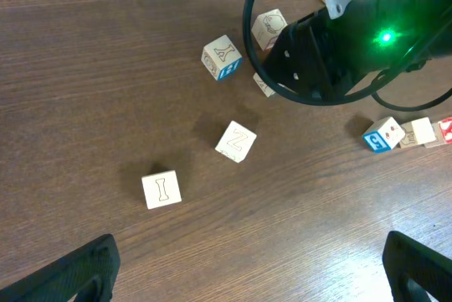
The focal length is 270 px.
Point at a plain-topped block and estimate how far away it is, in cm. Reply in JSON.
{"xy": [160, 184], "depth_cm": 25.0}
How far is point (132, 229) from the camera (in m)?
0.265
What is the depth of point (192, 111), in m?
0.300
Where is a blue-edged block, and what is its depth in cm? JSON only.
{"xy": [375, 141], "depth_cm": 33.5}
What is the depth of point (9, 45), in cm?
26.6
